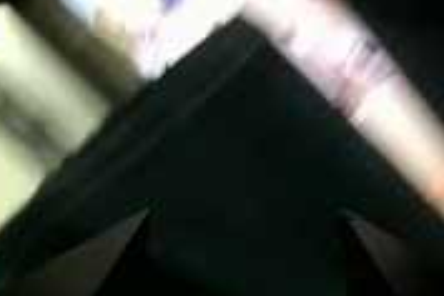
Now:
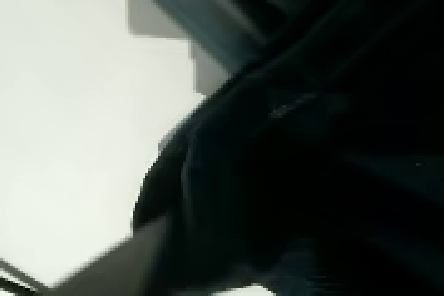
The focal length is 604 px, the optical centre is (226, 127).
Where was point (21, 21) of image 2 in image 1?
out of view
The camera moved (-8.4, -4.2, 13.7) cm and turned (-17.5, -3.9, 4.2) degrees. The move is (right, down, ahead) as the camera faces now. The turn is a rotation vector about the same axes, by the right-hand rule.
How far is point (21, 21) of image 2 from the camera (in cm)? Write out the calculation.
Match in image 1: out of view, so can't triangulate
Depth by eye ≈ 21.6 cm
